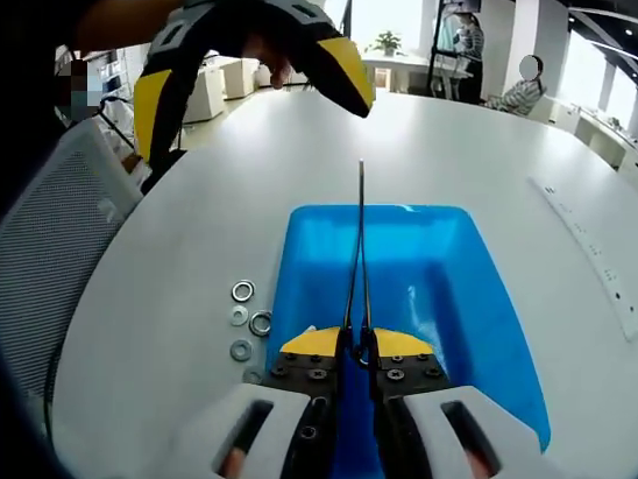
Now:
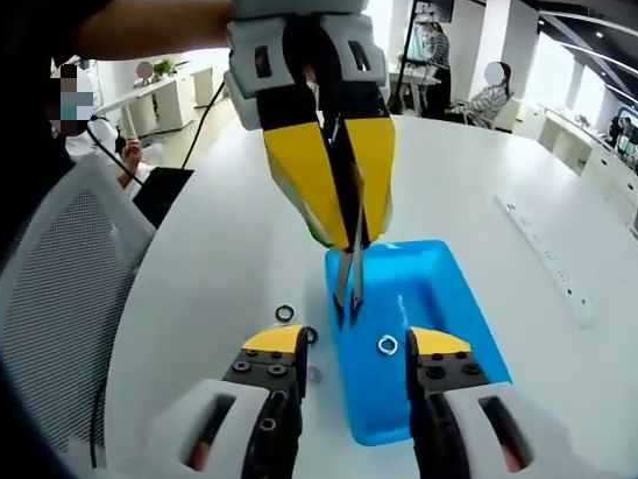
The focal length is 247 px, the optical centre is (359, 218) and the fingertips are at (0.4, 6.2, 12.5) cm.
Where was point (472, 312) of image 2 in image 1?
[497, 301]
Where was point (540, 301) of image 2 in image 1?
[585, 302]
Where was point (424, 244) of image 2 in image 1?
[443, 211]
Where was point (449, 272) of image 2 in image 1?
[471, 249]
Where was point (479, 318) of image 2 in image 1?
[506, 308]
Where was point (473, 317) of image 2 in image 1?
[498, 307]
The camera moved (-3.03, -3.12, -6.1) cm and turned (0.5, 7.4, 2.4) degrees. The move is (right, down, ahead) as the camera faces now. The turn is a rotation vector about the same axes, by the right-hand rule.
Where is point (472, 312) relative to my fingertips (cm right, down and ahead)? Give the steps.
In image 1: (497, 301)
Lens distortion: too large to triangulate
Depth by eye ≈ 18.6 cm
Right of the camera ≈ 9.7 cm
Down from the camera ≈ 8.1 cm
From the fingertips = (right, down, depth) - fingertips = (9.7, 8.1, 18.6) - (0.4, 6.2, 12.5) = (9.3, 1.9, 6.1) cm
Between the fingers? no
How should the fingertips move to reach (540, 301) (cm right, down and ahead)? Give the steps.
In image 1: (585, 302)
Lens distortion: too large to triangulate
Depth by eye ≈ 24.6 cm
Right of the camera ≈ 23.9 cm
Down from the camera ≈ 10.9 cm
From the fingertips = (right, down, depth) - fingertips = (23.9, 10.9, 24.6) - (0.4, 6.2, 12.5) = (23.5, 4.7, 12.1) cm
Between the fingers? no
